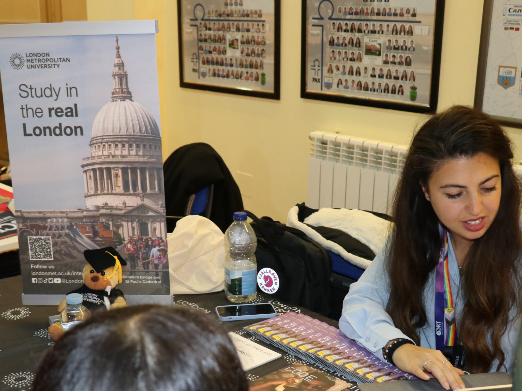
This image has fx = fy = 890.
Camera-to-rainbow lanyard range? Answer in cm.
roughly 200 centimetres
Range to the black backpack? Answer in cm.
roughly 244 centimetres
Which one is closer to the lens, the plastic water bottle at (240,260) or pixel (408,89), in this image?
the plastic water bottle at (240,260)
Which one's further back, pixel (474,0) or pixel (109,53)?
pixel (474,0)
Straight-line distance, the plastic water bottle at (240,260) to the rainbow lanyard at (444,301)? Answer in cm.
roughly 49 centimetres
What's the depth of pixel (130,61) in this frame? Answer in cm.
roughly 201 centimetres
